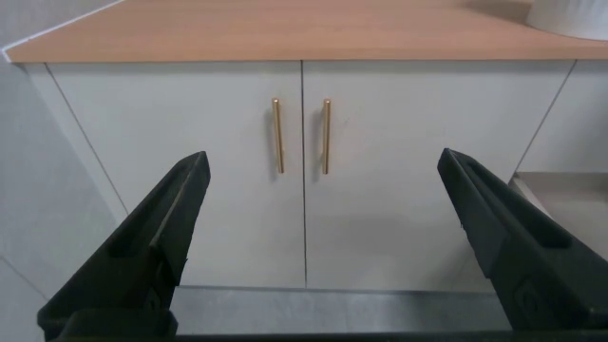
depth reading for point (165, 163)	23.9 inches
distance from point (8, 124) to point (59, 237)	8.5 inches
distance camera to point (360, 248)	30.6 inches
point (163, 79) distance from point (116, 62)	2.9 inches
true distance point (200, 251) to point (360, 248)	16.0 inches
